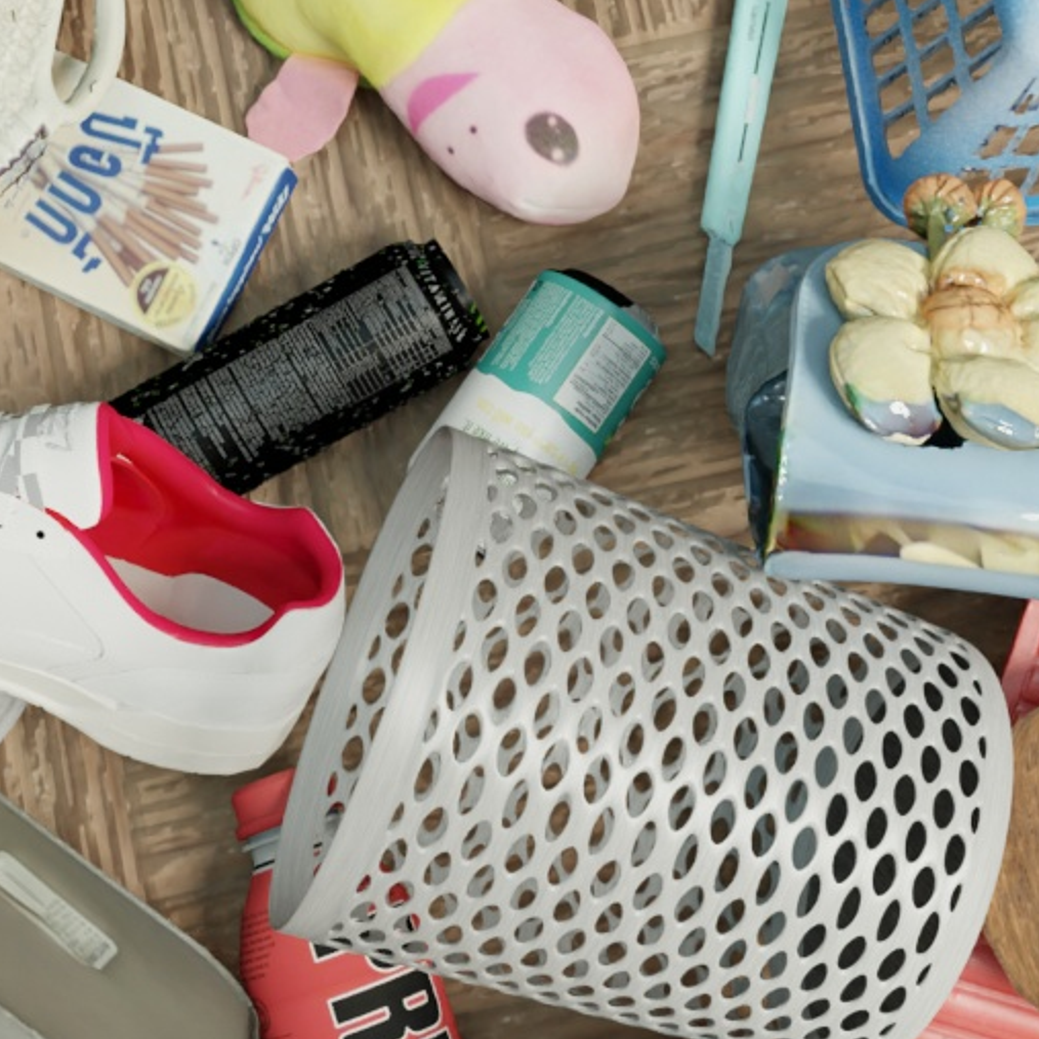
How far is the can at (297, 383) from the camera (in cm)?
66.8
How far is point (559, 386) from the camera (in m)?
0.635
